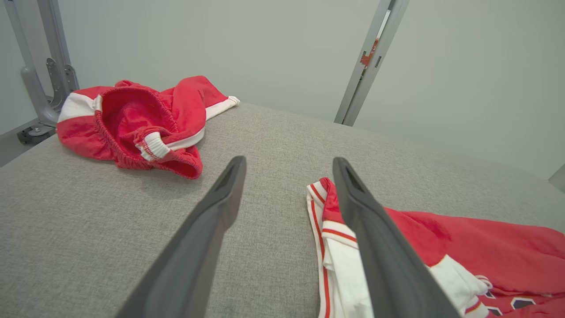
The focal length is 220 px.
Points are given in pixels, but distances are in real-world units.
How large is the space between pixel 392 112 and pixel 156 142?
2.603 feet

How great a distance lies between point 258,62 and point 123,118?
53.1cm

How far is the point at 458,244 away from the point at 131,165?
0.363m

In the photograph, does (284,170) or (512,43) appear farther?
(512,43)

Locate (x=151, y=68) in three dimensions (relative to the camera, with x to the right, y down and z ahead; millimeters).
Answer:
(-456, -291, 738)

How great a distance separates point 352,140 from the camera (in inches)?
16.29

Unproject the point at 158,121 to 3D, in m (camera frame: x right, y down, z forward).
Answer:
(-0.154, -0.038, 0.266)

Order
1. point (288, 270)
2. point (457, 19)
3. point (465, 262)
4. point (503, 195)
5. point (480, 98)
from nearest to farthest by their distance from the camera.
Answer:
point (288, 270)
point (465, 262)
point (503, 195)
point (457, 19)
point (480, 98)

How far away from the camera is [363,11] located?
62.1 cm

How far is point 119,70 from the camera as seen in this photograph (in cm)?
74.5

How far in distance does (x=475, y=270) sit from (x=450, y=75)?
27.97 inches

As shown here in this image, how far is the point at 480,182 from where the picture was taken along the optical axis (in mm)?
392

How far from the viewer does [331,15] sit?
2.065ft

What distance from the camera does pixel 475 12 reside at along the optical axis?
0.598 meters

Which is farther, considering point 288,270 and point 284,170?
point 284,170

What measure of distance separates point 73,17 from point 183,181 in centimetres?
84.7

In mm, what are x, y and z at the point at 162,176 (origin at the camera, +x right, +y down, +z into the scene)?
(-135, 27, 240)

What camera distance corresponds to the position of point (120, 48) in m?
0.705

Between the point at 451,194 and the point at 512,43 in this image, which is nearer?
the point at 451,194

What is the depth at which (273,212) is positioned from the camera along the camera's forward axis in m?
0.232

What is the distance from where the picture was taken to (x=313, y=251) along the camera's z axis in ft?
0.676

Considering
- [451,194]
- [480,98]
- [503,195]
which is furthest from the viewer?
[480,98]

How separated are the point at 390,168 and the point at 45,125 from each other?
1.055 meters
